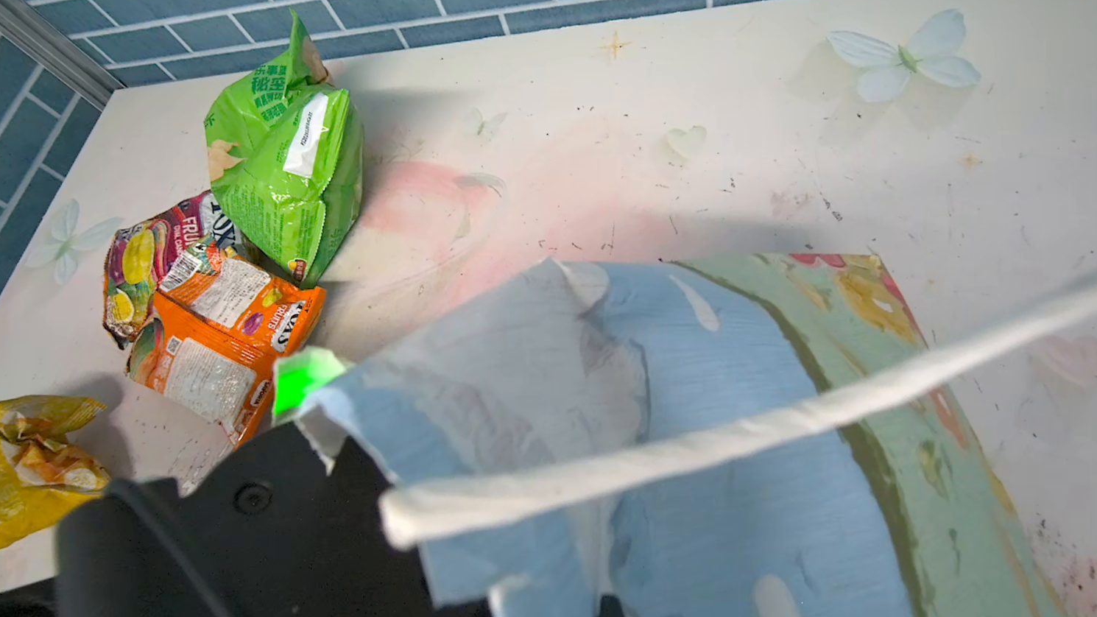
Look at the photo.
> What's the actual width across the green packet seen at [281, 122]? (in centimetres) Round it. Say it as you would aloud.
Fifteen centimetres.
> So how far away from us is the green packet seen at [281, 122] in this picture? (in centimetres) Round it. Say it as you would aloud.
Forty centimetres.
> Can you measure the green packet seen at [281, 122] to the fruit packet seen at [232, 319]? (in centimetres) Round it. Say it as you would aloud.
Fifteen centimetres.
